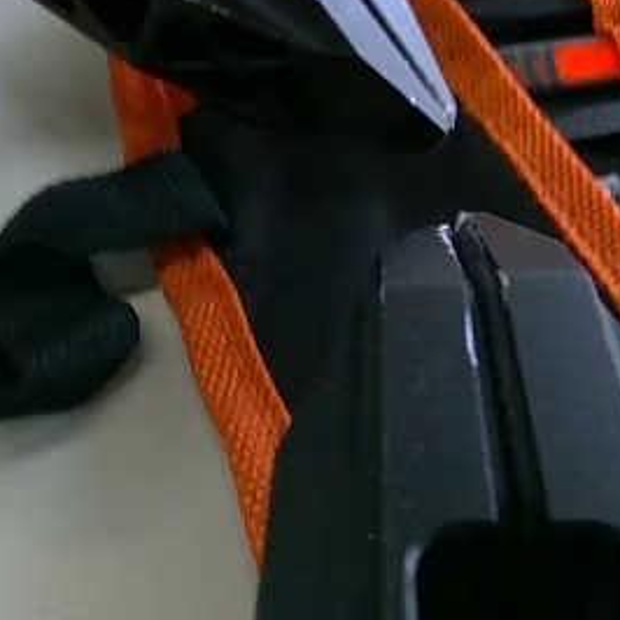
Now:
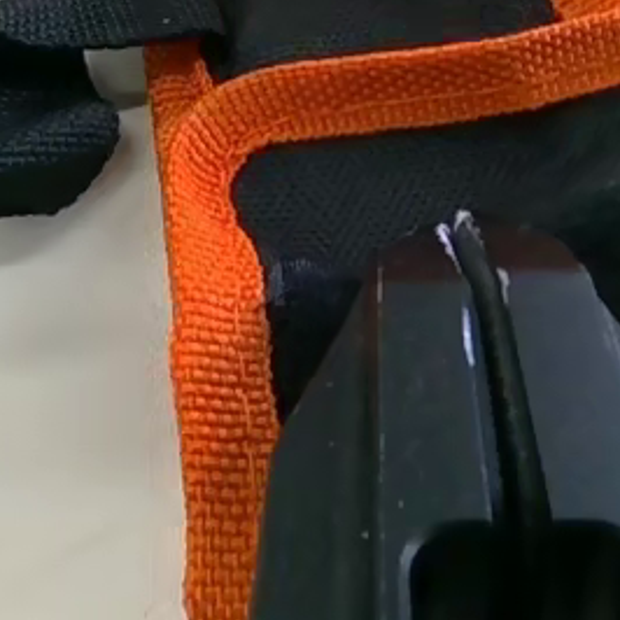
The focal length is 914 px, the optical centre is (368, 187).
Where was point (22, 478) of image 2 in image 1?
out of view
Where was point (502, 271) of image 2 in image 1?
on the gripper
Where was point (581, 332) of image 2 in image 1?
on the gripper
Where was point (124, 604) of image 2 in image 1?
out of view
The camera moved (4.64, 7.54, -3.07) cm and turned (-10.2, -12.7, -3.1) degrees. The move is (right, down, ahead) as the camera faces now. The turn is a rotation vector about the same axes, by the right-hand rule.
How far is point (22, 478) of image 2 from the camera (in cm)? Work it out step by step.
Same point in image 1: out of view, so can't triangulate
Depth: about 9.7 cm
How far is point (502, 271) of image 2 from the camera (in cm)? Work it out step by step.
Same point in image 1: it moves with the camera, so can't triangulate
Depth: about 7.8 cm
